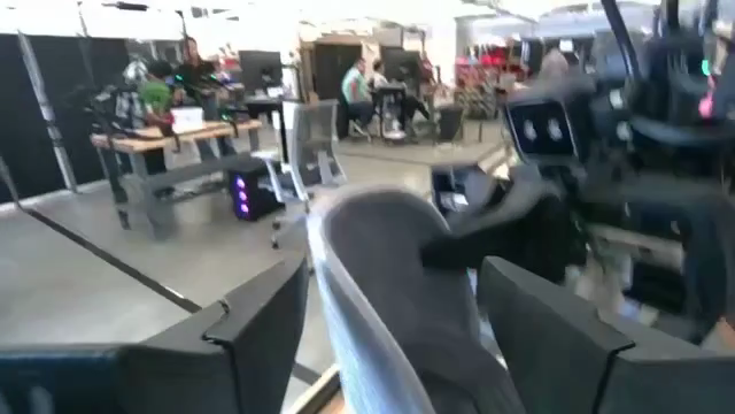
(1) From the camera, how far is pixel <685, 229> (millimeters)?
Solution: About 172 mm.
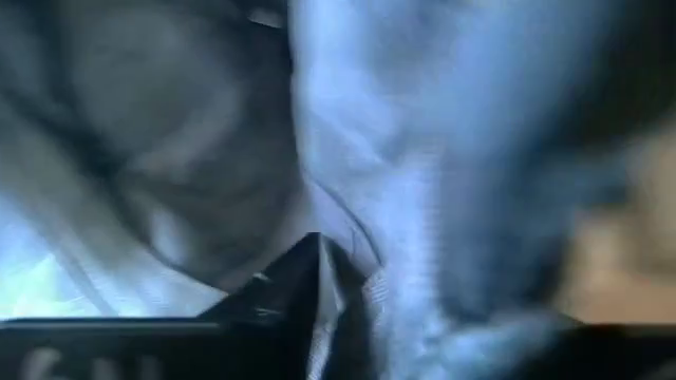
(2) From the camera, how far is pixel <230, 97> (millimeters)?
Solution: About 158 mm.
